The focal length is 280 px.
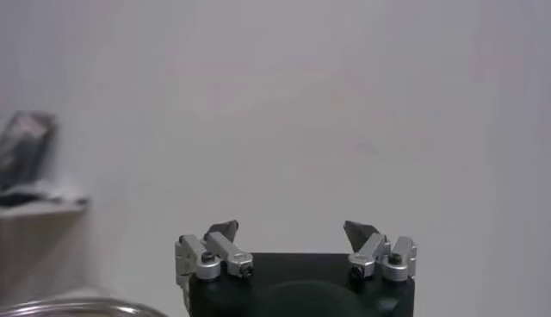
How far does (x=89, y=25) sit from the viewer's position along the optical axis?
673 millimetres

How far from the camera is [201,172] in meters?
0.563

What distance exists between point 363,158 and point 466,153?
0.418 feet

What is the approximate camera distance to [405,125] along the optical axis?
0.387m

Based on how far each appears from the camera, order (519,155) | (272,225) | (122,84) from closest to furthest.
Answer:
(519,155)
(272,225)
(122,84)

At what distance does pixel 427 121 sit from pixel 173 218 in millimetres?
511

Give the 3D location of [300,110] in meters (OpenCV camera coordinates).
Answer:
(0.036, -0.082, 0.474)

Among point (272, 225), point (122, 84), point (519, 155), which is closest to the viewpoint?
point (519, 155)

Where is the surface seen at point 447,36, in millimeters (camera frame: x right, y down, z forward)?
(223, -163, 369)

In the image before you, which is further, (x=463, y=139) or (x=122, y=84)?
(x=122, y=84)

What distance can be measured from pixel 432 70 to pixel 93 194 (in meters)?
0.771

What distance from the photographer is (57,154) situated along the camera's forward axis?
0.749 meters

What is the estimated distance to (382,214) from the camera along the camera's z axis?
0.398 metres

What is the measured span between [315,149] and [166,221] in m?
0.371

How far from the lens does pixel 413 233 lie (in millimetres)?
376

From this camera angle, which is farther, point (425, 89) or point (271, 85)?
point (271, 85)

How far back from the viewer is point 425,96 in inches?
14.82

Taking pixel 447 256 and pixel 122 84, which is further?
pixel 122 84

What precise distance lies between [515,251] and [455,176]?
0.103 metres

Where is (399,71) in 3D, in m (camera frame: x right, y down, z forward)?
(0.170, -0.125, 0.396)

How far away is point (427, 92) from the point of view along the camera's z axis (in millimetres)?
376

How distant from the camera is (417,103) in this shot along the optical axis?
381mm

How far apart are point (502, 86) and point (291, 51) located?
0.306 m
